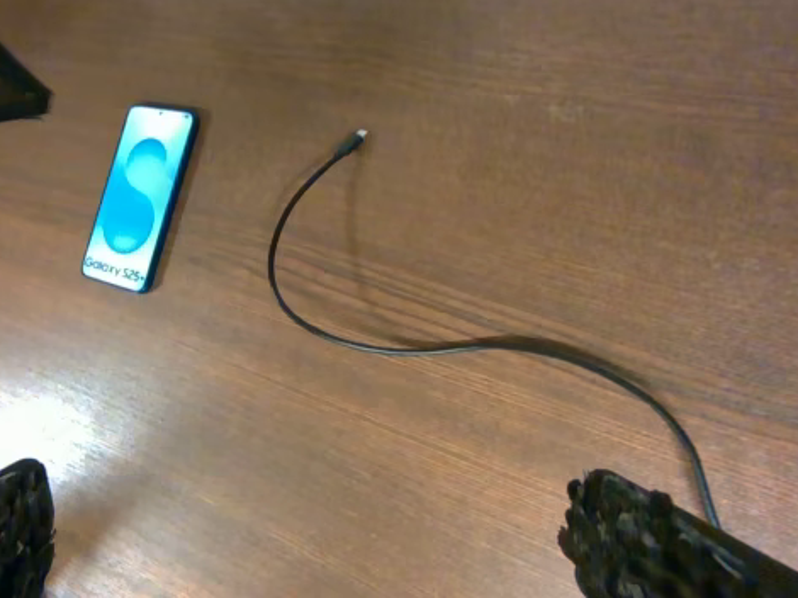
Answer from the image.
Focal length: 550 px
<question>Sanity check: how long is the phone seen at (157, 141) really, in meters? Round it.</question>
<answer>0.16</answer>
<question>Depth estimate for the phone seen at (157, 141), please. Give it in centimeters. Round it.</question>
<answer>47</answer>
